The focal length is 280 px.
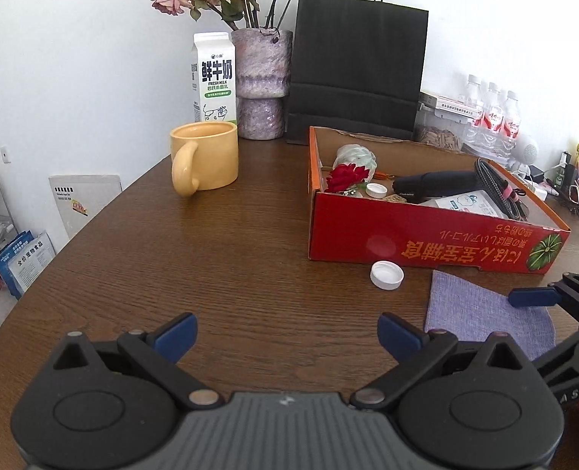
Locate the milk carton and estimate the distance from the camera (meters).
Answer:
(214,77), 0.452 meters

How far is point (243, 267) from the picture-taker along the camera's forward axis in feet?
0.819

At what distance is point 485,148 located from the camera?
1.696 ft

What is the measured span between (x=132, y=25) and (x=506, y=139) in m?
1.007

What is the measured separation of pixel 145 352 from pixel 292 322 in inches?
5.45

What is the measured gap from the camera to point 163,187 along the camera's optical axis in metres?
0.379

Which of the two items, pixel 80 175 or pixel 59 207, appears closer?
pixel 80 175

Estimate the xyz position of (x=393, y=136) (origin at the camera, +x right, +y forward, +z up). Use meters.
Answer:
(0.208, 0.521, 0.201)

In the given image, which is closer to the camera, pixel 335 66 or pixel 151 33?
pixel 335 66

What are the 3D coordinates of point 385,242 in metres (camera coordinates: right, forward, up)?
(0.085, 0.239, -0.006)

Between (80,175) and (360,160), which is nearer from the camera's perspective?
(360,160)

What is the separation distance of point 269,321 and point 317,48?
0.495 meters

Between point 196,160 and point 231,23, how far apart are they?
335 millimetres

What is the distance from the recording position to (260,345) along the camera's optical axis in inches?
7.23

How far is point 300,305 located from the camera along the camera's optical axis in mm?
215

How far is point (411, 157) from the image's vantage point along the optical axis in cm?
41.4

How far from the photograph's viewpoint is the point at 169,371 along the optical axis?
0.066 metres

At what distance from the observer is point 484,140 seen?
0.537 m
